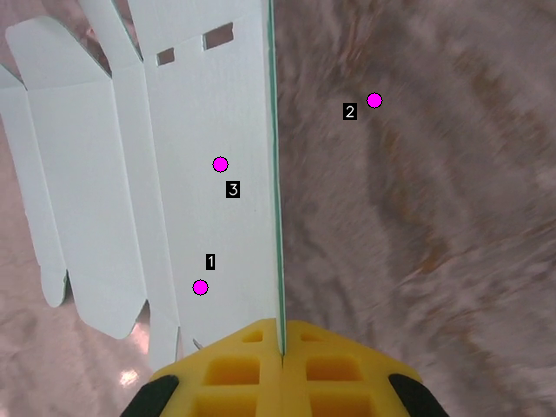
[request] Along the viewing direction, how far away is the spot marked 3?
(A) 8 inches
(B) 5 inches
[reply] (B)
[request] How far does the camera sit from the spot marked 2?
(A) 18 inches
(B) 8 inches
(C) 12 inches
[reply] (C)
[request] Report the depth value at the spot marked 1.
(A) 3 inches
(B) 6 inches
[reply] (B)
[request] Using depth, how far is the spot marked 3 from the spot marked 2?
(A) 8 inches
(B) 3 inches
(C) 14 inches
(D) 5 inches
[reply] (A)
